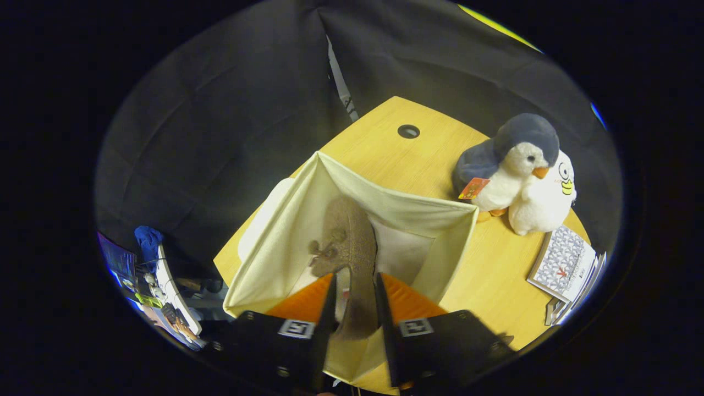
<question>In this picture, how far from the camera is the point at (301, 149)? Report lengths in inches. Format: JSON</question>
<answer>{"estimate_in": 31.1}</answer>
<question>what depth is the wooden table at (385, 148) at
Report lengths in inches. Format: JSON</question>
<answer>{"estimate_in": 15.7}</answer>
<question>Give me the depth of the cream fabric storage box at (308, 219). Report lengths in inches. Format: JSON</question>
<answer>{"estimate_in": 9.4}</answer>
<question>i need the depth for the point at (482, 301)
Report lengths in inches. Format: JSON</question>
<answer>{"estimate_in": 8.9}</answer>
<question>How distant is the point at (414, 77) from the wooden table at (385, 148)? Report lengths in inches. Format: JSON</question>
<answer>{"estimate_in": 12.6}</answer>
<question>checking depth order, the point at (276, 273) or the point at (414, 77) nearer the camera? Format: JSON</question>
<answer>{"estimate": "point at (276, 273)"}</answer>
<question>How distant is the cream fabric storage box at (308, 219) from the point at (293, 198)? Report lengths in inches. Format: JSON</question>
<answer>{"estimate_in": 2.1}</answer>
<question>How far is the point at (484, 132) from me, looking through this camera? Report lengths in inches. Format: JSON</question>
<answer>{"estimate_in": 15.2}</answer>
